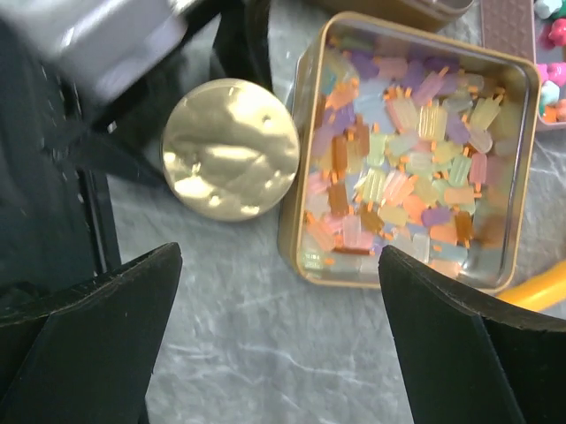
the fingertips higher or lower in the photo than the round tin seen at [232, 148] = lower
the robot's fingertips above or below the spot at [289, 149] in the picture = below
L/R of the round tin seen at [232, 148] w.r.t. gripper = left
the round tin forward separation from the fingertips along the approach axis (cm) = 7.8
